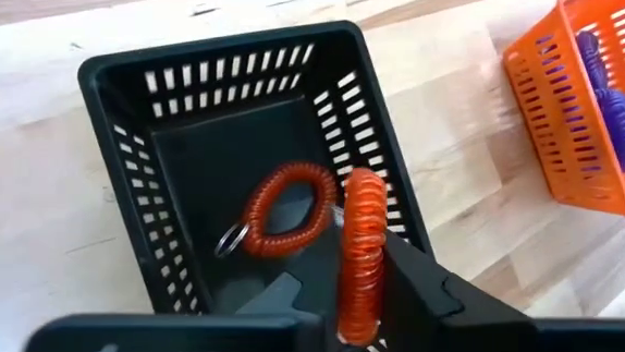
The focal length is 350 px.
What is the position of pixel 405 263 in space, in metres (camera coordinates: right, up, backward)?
(0.021, -0.020, -0.079)

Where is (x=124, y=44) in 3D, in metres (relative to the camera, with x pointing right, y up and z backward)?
(-0.093, 0.065, -0.180)

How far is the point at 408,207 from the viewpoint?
162 millimetres

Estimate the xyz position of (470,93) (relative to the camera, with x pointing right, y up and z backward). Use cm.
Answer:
(11.6, 6.0, -25.3)

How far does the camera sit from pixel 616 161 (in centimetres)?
21.0

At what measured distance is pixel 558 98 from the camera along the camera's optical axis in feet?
0.764

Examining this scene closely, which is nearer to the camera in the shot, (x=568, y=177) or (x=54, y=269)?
(x=54, y=269)

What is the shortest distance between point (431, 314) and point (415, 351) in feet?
0.044

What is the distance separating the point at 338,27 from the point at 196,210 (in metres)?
0.111

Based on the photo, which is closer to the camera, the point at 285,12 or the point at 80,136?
the point at 80,136

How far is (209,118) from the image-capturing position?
0.609 ft

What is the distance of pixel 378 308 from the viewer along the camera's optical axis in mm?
87

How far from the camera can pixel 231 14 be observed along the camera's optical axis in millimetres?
200

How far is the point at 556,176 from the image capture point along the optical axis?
0.256m

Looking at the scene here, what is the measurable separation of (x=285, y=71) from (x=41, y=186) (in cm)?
12.2

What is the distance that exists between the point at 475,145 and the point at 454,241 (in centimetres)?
7.1

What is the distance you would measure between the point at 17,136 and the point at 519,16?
0.341 metres

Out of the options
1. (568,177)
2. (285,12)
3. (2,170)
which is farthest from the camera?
(568,177)

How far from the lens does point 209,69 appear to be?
15.0cm

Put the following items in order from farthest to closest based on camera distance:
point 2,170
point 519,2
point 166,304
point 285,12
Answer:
1. point 519,2
2. point 285,12
3. point 2,170
4. point 166,304

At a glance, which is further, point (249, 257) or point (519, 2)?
point (519, 2)

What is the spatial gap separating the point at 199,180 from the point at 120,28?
8.5 cm

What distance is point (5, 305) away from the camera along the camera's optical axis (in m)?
0.152
